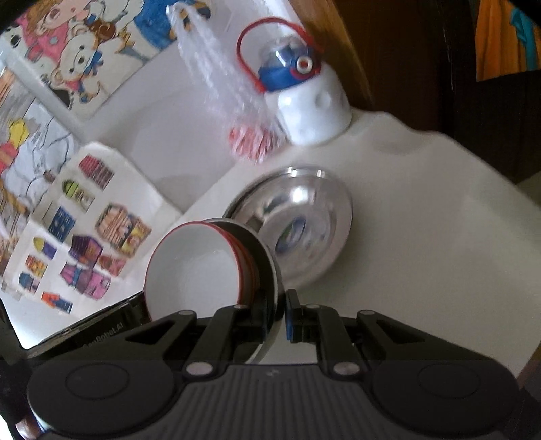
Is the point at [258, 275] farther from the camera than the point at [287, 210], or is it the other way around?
The point at [287, 210].

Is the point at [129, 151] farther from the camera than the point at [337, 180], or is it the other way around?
The point at [129, 151].

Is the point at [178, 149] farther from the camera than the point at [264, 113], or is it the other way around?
The point at [178, 149].

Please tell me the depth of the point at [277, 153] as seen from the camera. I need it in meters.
Approx. 0.380 m.

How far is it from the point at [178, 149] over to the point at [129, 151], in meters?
Approx. 0.082 m.

